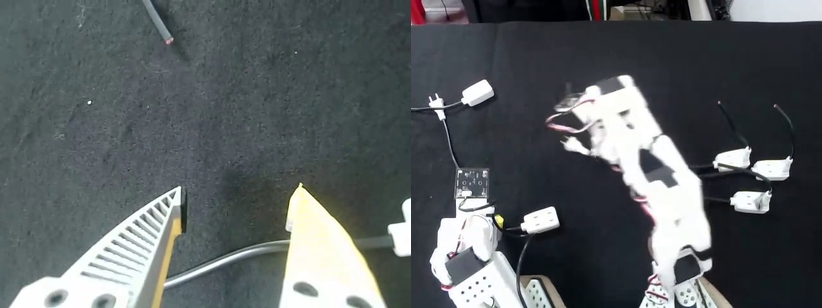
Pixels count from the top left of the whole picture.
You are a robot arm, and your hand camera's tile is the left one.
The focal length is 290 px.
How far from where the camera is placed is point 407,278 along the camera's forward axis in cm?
12.0

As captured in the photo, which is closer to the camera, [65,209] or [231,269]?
[231,269]

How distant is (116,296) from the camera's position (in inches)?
2.90

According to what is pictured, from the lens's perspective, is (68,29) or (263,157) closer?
(263,157)

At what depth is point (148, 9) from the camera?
0.150 meters

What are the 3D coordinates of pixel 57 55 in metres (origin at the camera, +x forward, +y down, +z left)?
(0.172, -0.055, 0.082)

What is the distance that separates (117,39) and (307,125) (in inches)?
4.32

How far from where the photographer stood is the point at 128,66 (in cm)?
15.9

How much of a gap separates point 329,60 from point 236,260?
10.1 centimetres

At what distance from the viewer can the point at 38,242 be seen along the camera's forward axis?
0.173m

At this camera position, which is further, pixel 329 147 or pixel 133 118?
pixel 133 118

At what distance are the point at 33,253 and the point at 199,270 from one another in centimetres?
10.2

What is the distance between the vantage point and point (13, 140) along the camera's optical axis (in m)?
0.180

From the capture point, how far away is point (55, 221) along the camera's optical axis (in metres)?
0.170

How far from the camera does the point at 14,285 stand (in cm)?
17.7

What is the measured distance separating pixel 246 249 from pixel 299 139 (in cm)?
5.7

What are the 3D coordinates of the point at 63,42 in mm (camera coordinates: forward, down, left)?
(171, -63, 79)

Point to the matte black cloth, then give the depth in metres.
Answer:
[269,96], 0.138 metres
